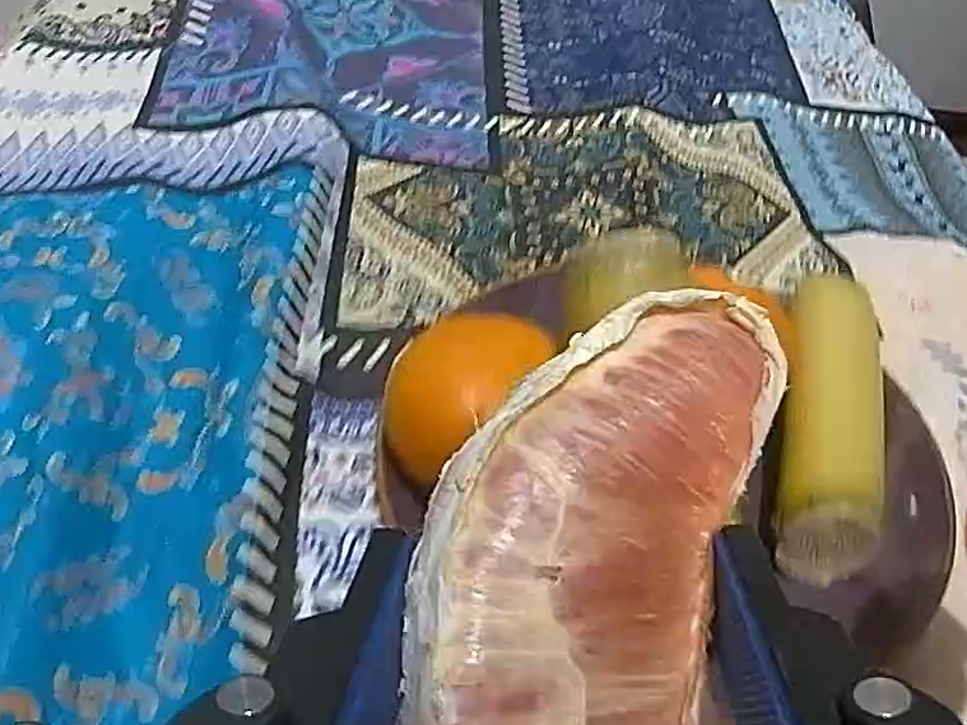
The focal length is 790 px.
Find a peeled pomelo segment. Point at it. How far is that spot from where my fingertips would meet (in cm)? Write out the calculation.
Where the fingertips would meet: at (566, 551), depth ≈ 13.1 cm
Peeled pomelo segment: at (562, 575), depth ≈ 10.0 cm
Forward = object depth - fingertip depth = 10.0 - 13.1 = -3.1 cm
Right of the fingertips ≈ 0.0 cm
Down from the fingertips ≈ -0.5 cm
Straight-line distance = √(forward² + right² + down²) = √((-3.1)² + 0.0² + (-0.5)²) = 3.1 cm
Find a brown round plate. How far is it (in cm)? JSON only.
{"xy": [887, 604], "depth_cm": 22.1}
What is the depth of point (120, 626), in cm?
18.9
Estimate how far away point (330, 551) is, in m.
0.213
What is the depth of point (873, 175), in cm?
46.4
